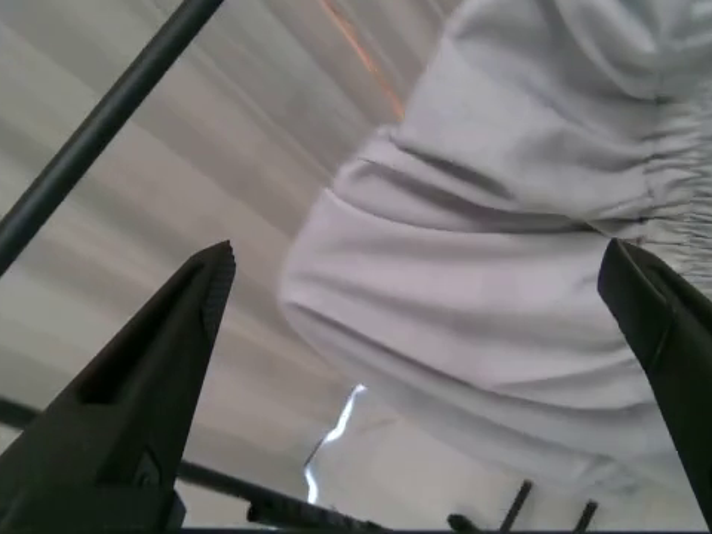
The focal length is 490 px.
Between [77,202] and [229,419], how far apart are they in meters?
0.70

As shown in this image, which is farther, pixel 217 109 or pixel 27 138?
pixel 217 109

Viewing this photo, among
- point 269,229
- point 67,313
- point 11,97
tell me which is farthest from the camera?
point 269,229

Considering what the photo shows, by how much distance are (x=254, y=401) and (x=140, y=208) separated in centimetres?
62.7

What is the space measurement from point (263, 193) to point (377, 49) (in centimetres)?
52.0

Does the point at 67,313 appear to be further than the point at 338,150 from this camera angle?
No

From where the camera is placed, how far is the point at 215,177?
3.865 ft

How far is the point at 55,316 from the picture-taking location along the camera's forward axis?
41.26 inches

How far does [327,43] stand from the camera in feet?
4.13

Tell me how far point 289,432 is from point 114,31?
1.15m

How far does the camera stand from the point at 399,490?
52.28 inches

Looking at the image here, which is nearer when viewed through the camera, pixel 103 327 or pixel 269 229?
pixel 103 327

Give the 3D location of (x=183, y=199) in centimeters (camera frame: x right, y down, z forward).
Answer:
(-40.6, -16.0, 115.5)

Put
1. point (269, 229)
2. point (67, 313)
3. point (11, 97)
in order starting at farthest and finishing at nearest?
point (269, 229) → point (67, 313) → point (11, 97)

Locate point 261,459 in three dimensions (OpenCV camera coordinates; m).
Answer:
(-0.278, 0.577, 1.446)

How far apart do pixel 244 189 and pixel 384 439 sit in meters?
0.84

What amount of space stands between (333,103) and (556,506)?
1122 millimetres

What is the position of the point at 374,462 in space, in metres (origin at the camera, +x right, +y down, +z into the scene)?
(0.059, 0.585, 1.430)

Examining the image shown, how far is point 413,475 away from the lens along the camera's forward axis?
132.2 centimetres

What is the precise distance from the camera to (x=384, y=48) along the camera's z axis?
1.36 meters

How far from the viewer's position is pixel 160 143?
1090 mm

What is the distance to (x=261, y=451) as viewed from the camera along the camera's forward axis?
1.45 meters

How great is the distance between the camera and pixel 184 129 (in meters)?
1.11
